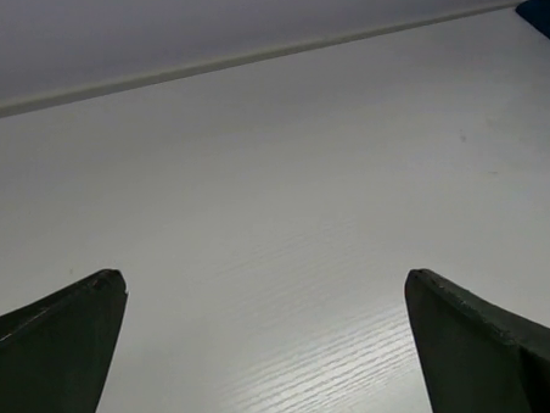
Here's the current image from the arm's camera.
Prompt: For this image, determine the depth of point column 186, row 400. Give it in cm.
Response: 30.3 cm

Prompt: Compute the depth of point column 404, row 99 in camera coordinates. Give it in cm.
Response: 52.3 cm

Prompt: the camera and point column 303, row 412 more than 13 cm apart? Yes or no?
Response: Yes

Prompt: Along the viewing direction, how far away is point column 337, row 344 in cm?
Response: 33.5 cm

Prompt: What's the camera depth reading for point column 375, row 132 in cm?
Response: 48.5 cm

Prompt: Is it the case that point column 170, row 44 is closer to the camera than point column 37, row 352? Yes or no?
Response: No

